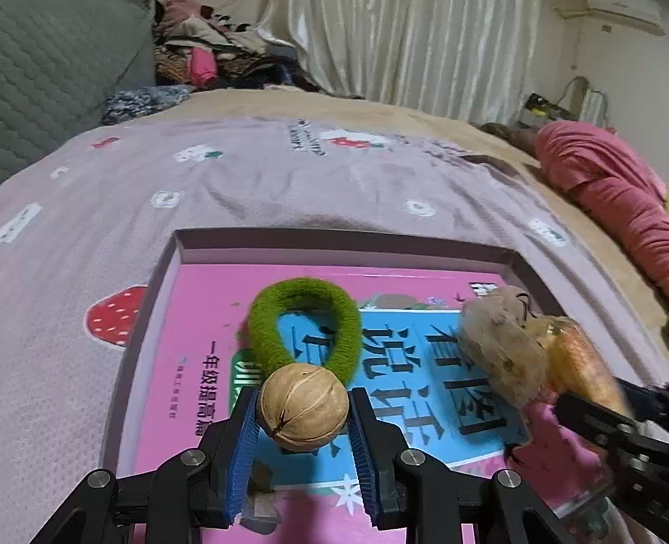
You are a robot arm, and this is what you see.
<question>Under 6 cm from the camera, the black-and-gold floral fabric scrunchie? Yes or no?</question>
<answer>I can't tell, because I don't see any black-and-gold floral fabric scrunchie.</answer>
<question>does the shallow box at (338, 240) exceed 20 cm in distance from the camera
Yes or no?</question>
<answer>yes</answer>
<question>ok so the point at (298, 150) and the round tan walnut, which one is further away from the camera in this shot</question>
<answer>The point at (298, 150), I'd say.</answer>
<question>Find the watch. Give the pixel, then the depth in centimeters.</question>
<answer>This image doesn't seem to have a watch in it.</answer>
